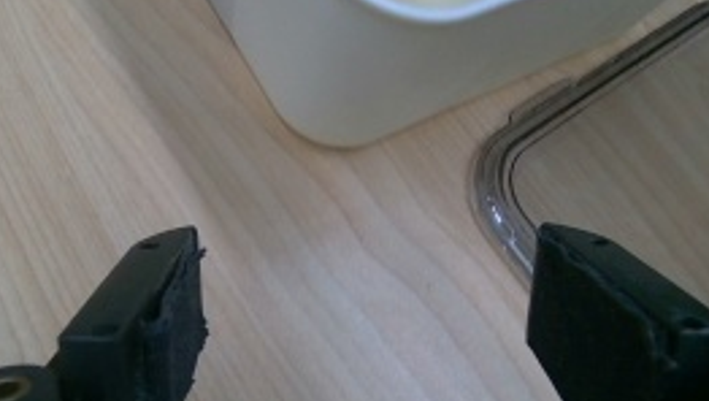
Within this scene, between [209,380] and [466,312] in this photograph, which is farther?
[466,312]

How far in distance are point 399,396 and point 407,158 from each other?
0.273 feet

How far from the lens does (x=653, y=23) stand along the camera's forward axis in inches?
11.24

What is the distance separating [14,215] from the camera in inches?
6.49

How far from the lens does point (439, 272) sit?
7.86 inches

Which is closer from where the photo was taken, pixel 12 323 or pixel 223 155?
pixel 12 323

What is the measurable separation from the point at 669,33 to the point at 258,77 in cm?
19.3

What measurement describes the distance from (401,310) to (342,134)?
61mm

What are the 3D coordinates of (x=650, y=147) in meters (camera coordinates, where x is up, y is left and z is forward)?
(0.021, -0.122, 0.250)

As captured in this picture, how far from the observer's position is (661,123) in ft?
0.85

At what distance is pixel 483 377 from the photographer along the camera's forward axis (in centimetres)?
18.9

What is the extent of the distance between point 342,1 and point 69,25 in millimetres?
108

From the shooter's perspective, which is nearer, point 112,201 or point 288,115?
point 112,201

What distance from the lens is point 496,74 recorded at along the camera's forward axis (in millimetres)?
219

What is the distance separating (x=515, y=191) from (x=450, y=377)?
2.91 inches

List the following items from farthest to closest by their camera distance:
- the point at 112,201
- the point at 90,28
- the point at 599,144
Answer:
the point at 599,144 > the point at 90,28 > the point at 112,201

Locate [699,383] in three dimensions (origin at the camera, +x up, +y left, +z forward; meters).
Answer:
(-0.020, -0.038, 0.066)

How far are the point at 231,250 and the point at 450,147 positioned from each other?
0.09 metres

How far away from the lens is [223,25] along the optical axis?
8.47 inches

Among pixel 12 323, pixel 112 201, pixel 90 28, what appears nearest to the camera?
pixel 12 323

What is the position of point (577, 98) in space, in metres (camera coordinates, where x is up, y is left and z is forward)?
(0.041, -0.090, 0.247)

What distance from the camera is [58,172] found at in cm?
17.4

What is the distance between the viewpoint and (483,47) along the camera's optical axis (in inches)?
6.95
